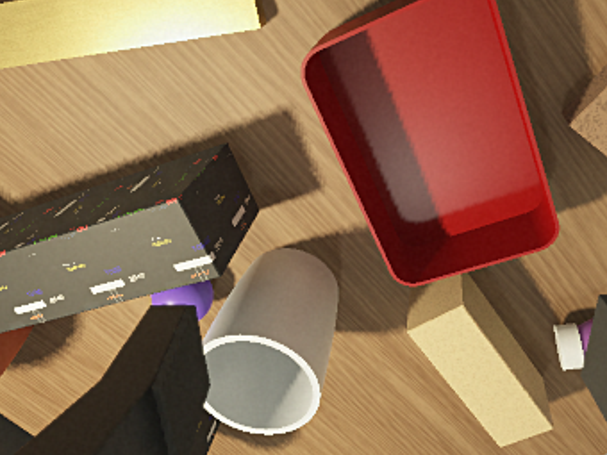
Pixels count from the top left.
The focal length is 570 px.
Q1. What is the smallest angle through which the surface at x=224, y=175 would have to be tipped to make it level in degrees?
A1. 90°

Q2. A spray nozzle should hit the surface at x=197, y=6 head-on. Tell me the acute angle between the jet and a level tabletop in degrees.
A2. 90°

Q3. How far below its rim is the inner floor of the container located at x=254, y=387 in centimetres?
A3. 10.1cm

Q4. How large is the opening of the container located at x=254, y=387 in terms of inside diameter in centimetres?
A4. 7.0cm

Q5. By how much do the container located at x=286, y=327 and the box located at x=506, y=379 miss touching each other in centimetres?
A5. 4.8cm

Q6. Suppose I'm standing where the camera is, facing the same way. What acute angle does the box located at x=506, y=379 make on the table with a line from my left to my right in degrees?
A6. 51°

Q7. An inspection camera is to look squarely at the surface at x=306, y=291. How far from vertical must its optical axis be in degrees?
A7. 88°

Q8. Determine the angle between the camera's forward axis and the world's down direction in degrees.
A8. 30°

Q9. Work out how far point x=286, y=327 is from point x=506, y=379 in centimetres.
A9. 15.1cm

